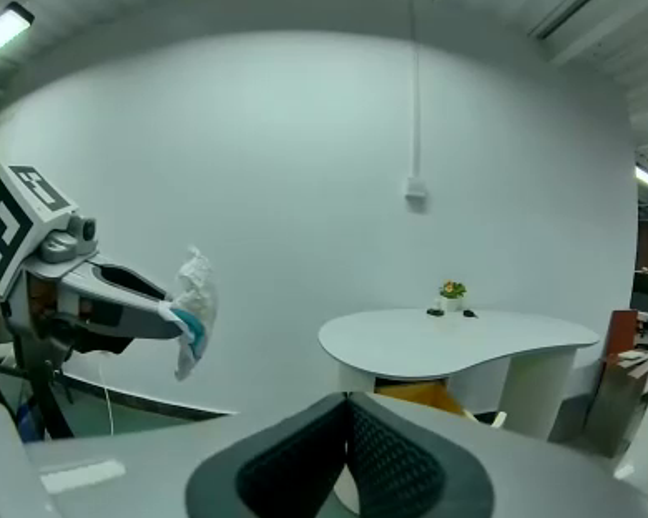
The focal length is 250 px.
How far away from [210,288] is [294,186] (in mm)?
1014

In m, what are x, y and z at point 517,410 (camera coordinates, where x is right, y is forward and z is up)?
(0.843, 0.802, -0.673)

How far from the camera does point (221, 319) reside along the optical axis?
1208mm

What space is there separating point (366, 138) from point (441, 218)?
52.5cm

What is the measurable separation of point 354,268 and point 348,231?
173mm

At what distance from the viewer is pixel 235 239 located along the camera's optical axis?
3.876ft

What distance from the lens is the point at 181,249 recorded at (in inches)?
47.25

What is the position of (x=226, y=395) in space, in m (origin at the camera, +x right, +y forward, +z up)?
(-0.547, 1.235, -0.739)

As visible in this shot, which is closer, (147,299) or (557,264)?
(147,299)

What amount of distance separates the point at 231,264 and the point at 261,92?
870 millimetres

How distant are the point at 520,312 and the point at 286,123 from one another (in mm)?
1582

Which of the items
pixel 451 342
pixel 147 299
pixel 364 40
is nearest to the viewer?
pixel 147 299

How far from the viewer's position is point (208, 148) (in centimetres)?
116.5

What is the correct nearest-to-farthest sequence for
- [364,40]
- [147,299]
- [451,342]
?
[147,299], [451,342], [364,40]

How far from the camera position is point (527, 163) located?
1076mm

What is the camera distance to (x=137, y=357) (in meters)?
1.256

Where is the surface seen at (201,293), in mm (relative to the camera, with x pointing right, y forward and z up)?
(-100, 197, -27)

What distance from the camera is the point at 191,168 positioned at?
1175mm

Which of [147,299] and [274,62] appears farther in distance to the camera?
[274,62]

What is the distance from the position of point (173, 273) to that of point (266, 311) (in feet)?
1.734

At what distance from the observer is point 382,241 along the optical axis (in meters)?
1.146

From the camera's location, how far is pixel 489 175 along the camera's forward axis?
109.5cm
